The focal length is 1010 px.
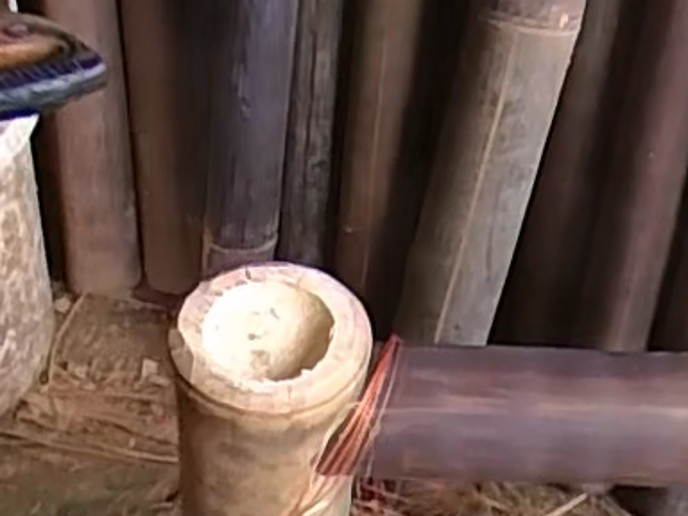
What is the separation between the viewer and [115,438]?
941 millimetres

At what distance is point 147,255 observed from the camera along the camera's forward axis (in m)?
1.040

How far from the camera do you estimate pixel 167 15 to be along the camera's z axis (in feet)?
2.883

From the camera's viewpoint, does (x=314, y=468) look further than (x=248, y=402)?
Yes

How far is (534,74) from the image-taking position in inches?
27.82

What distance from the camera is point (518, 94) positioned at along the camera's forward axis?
28.25 inches

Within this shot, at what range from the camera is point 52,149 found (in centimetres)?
95.2

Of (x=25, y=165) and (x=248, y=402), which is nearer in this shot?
(x=248, y=402)

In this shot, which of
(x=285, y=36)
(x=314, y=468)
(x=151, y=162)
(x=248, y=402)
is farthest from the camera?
(x=151, y=162)

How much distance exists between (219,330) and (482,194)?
38.4 centimetres

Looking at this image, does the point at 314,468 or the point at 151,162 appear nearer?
the point at 314,468

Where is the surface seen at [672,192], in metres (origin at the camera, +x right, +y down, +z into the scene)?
(0.262, -0.053, 0.796)

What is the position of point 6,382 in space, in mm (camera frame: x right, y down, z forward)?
(-306, 112, 929)

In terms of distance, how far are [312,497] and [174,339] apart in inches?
3.92

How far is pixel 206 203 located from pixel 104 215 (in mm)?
134

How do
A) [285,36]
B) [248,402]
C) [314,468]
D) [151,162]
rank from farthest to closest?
[151,162] → [285,36] → [314,468] → [248,402]

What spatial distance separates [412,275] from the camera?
810 mm

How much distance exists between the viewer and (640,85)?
80.2 cm

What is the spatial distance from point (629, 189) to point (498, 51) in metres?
0.193

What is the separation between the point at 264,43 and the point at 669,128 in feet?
1.078

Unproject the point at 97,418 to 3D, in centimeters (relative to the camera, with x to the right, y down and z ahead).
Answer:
(-23.1, 14.9, 95.9)

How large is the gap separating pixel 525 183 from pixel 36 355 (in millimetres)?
497

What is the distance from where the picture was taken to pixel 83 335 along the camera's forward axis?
1017 millimetres
